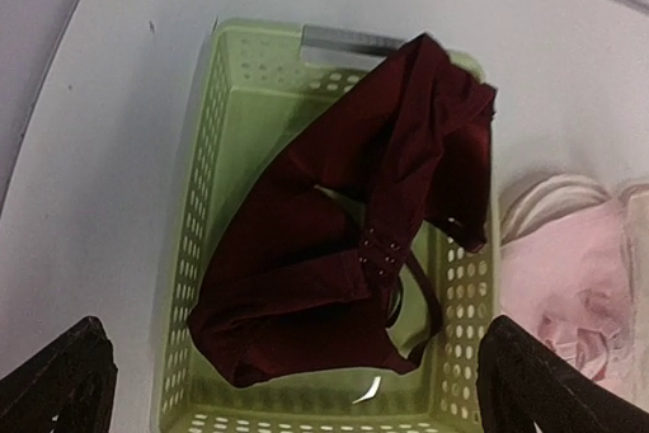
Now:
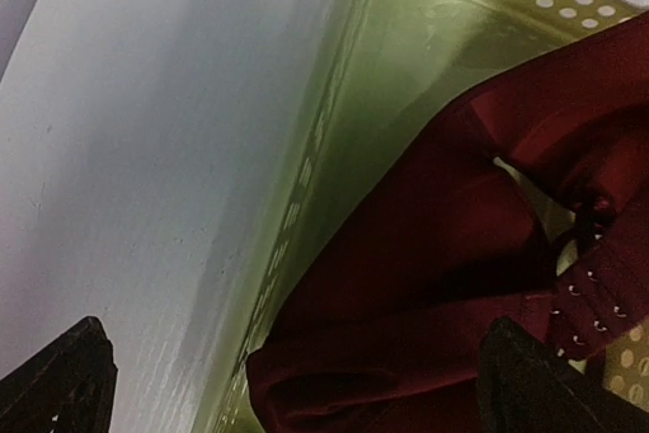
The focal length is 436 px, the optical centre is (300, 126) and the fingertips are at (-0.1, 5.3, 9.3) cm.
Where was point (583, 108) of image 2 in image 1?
[347, 142]
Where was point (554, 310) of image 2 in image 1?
[362, 259]
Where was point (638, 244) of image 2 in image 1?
[385, 204]
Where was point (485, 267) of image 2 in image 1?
[317, 244]
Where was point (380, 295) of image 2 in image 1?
[253, 263]
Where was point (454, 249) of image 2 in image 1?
[296, 237]
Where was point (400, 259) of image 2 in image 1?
[261, 243]
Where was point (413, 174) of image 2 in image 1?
[260, 197]
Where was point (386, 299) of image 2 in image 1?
[257, 264]
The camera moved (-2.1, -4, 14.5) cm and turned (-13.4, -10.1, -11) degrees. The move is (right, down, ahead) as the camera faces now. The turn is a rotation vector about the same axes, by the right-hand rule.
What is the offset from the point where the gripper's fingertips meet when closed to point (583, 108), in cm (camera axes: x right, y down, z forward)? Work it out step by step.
Same point in image 1: (347, 142)
Lens distortion: too large to triangulate
Estimated depth ≈ 14.6 cm
Right of the camera ≈ 11.1 cm
Down from the camera ≈ -0.7 cm
From the fingertips = (right, down, depth) - fingertips = (11.1, -0.7, 14.6) - (-0.1, 5.3, 9.3) = (11.2, -6.0, 5.3) cm
Between the fingers? no
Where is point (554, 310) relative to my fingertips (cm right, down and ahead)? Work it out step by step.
Same point in image 1: (362, 259)
Lens distortion: too large to triangulate
Estimated depth ≈ 14.4 cm
Right of the camera ≈ 10.2 cm
Down from the camera ≈ 7.4 cm
From the fingertips = (right, down, depth) - fingertips = (10.2, 7.4, 14.4) - (-0.1, 5.3, 9.3) = (10.3, 2.1, 5.1) cm
Between the fingers? no
